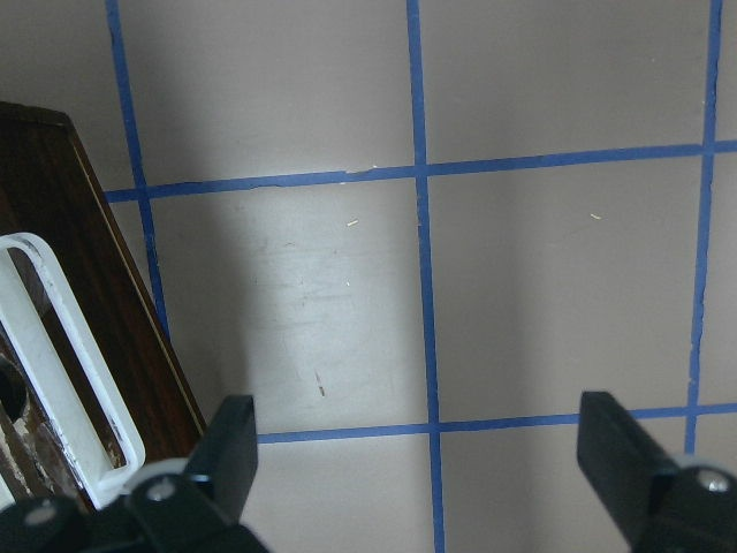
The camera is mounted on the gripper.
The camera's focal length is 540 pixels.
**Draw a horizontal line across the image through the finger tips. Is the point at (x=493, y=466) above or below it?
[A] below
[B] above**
[A] below

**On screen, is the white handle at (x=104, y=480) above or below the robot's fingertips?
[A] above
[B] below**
[B] below

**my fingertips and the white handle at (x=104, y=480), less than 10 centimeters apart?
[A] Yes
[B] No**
[B] No

